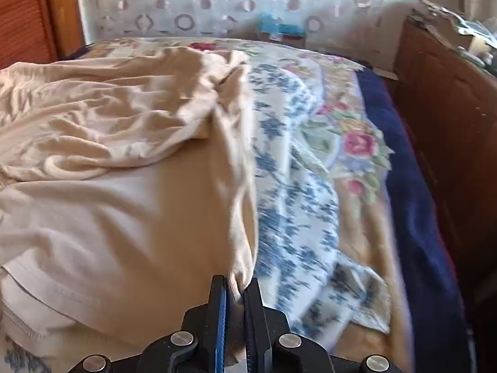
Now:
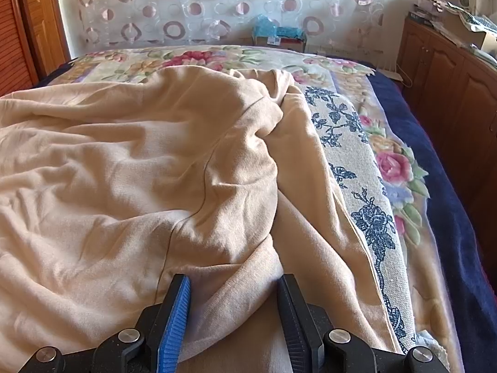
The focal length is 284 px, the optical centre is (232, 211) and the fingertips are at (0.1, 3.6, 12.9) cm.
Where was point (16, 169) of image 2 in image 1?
[68, 101]
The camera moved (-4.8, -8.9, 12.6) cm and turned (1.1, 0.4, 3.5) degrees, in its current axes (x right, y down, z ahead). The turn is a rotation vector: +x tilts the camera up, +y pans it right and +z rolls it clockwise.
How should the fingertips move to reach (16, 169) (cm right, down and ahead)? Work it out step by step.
Same point in image 1: (68, 101)
Lens distortion: too large to triangulate
Estimated depth ≈ 18.4 cm
Right of the camera ≈ -18.0 cm
Down from the camera ≈ -3.5 cm
From the fingertips = (right, down, depth) - fingertips = (-18.0, -3.5, 18.4) - (0.1, 3.6, 12.9) = (-18.1, -7.1, 5.5) cm
Would closing now pinch that exact spot? no
